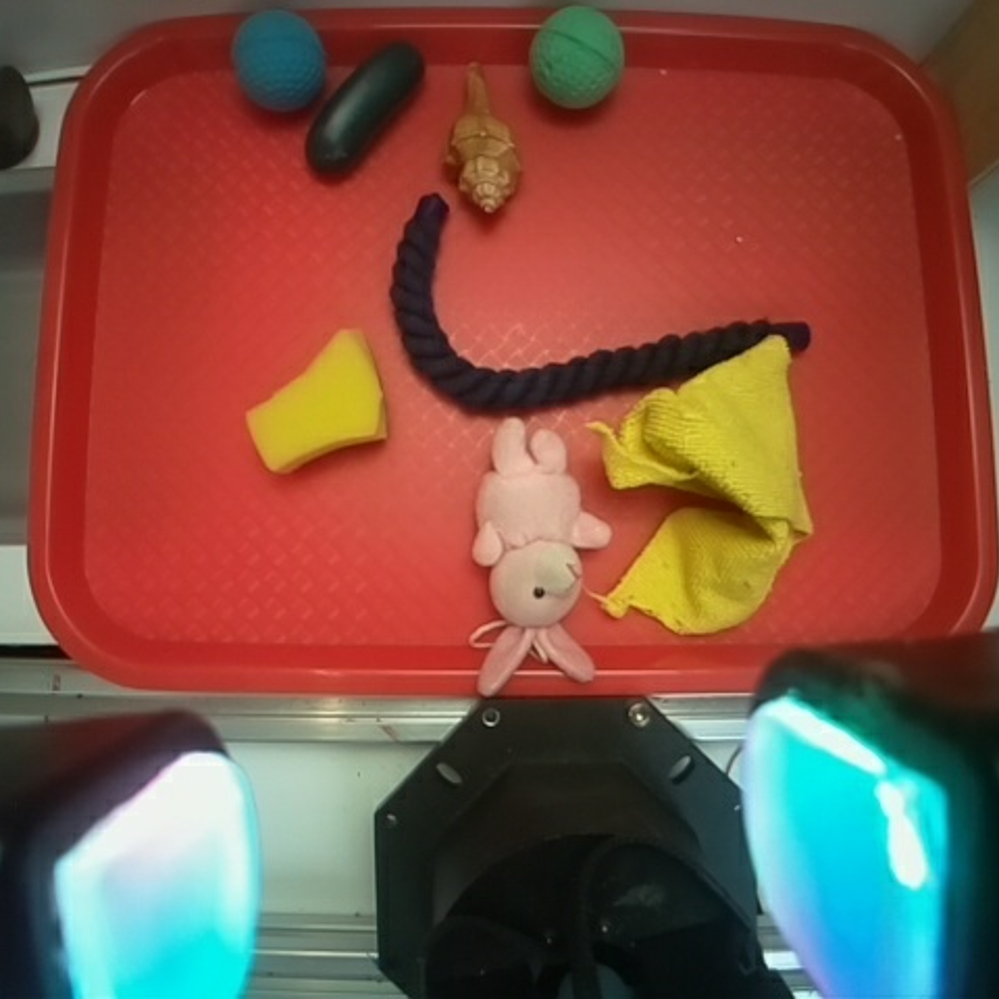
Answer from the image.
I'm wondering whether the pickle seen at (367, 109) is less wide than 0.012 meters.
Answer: no
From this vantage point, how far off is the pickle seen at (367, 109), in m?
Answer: 0.287
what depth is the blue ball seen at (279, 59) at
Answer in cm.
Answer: 27.3
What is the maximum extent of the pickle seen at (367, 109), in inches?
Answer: 2.8
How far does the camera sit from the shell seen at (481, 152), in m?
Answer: 0.277
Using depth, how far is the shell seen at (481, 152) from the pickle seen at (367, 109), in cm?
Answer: 5.6
